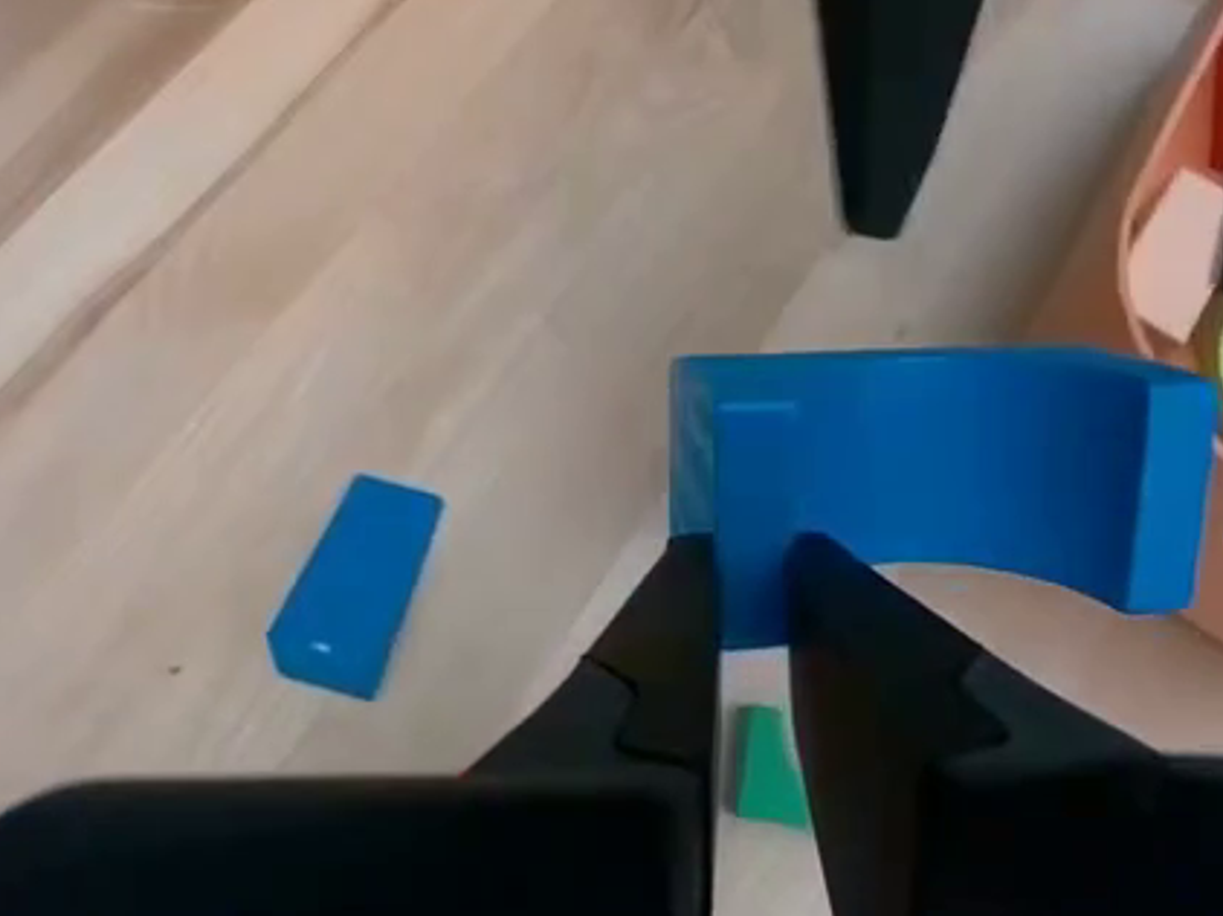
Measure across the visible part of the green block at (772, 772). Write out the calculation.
True size ≈ 3.2 cm
Edges: (772, 708), (772, 821)
Size in the image = 821 - 708 = 113 px
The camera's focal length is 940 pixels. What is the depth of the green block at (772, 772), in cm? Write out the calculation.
Distance from the camera = focal length * true size / size in the image = 940 * 3.2 / 113 = 26.6 cm
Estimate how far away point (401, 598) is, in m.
0.277
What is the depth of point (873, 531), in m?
0.124
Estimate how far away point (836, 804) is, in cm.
7.3
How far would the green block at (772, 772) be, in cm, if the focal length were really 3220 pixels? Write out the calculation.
Distance from the camera = focal length * true size / size in the image = 3220 * 3.2 / 113 = 91.2 cm
